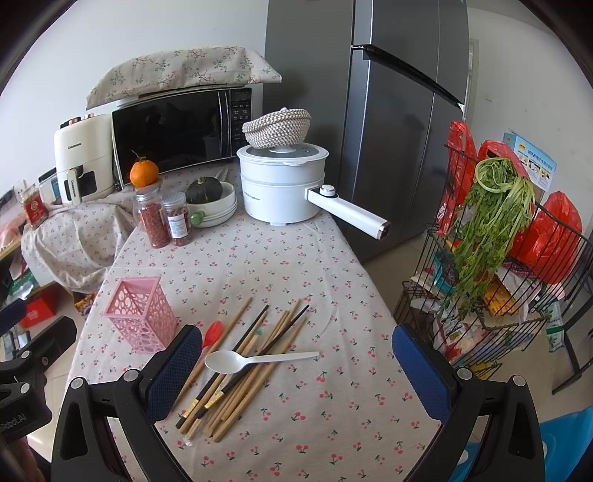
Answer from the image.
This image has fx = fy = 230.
* **real distance the spot at pixel column 340, row 392 to the chopsticks at column 245, row 365:** 13.4 cm.
* **the chopsticks at column 245, row 365 z-depth:** 28.3 cm.
* **camera-to-spot at pixel column 287, row 188 distance:** 50.5 cm.
* **range to the spot at pixel column 178, row 197:** 44.3 cm.
* **the spot at pixel column 340, row 392 distance to camera:** 26.4 cm.
* **distance from camera to the spot at pixel column 329, row 374:** 28.6 cm.
* **greater camera distance (the spot at pixel column 119, row 171, the spot at pixel column 454, row 170):** The spot at pixel column 119, row 171.
* **distance camera to the spot at pixel column 161, row 262:** 44.9 cm.
